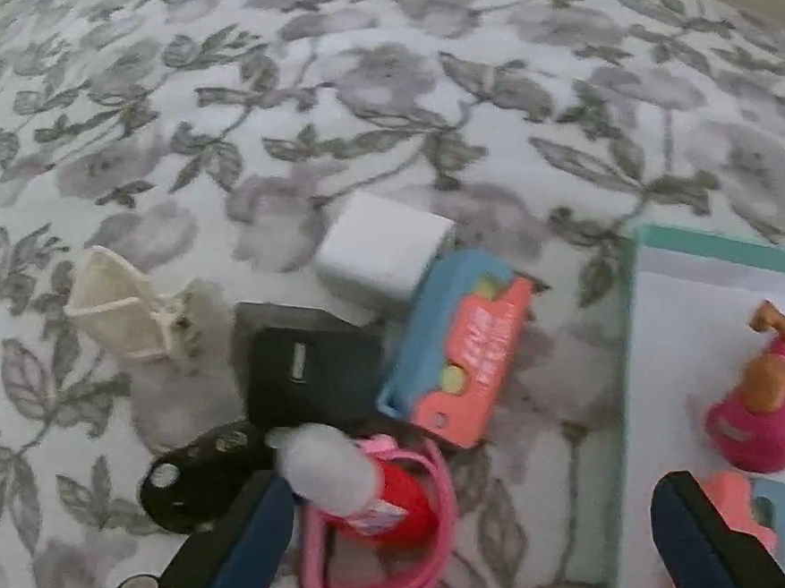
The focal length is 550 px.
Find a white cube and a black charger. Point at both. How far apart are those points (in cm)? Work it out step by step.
White cube: at (380, 250), depth ~ 20.9 cm
Black charger: at (302, 370), depth ~ 16.3 cm
Difference across the image ~ 4.7 cm
Depth difference = 20.9 - 16.3 = 4.6 cm
Distance = sqrt(difference across the image**2 + depth difference**2) = sqrt(4.7**2 + 4.6**2) = 6.6 cm
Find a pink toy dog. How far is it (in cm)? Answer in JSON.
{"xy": [772, 413], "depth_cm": 16.7}
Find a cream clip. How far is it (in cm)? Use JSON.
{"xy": [130, 303], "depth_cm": 17.3}
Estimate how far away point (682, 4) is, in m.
0.35
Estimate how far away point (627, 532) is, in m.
0.18
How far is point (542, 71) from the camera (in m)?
0.30
